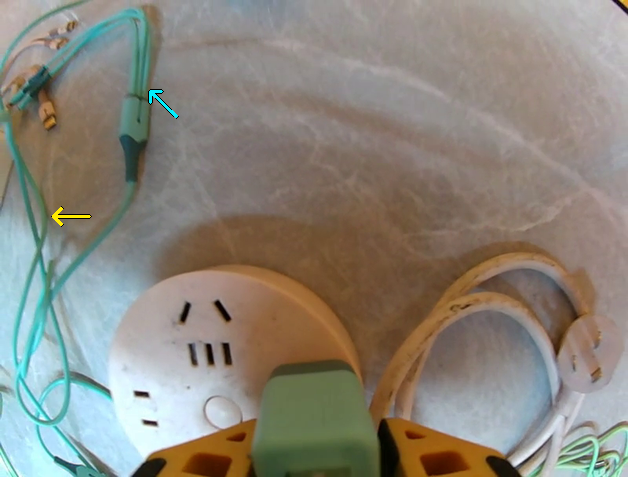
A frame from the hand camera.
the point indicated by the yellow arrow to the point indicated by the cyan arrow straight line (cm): 8.7
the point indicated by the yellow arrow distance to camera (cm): 13.1
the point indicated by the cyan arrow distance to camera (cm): 12.9
